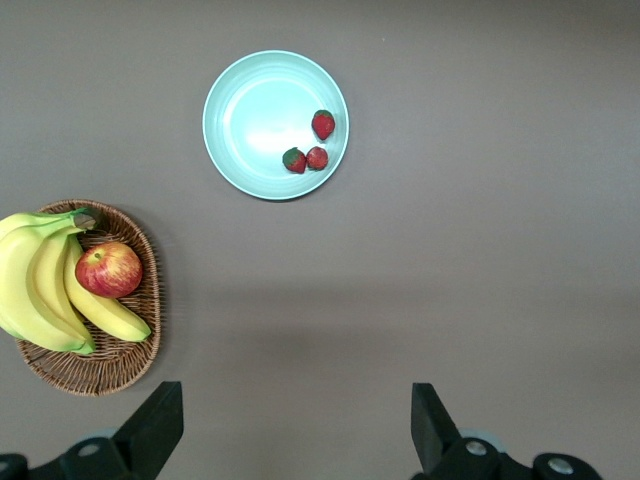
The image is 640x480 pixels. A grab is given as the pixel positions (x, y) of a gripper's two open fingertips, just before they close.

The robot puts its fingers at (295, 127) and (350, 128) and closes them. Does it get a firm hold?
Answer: No

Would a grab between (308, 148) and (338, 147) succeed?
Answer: No

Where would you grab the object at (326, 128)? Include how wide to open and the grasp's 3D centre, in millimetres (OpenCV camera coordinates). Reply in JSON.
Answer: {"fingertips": [[305, 126], [341, 127]], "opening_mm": 50, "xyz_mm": [0, -163, 540]}

